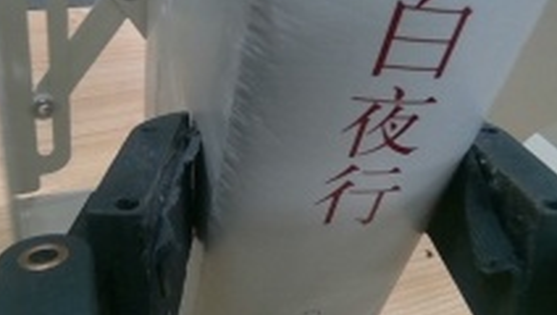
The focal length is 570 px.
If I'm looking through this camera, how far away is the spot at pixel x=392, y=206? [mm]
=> Estimated at 87mm.
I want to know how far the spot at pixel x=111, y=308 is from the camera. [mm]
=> Looks like 73mm.
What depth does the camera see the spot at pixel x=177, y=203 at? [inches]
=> Approximately 3.3in.
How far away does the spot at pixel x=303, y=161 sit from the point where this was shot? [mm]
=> The depth is 77mm.
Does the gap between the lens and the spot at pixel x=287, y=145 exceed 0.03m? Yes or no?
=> Yes
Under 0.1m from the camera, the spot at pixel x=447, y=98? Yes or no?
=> Yes
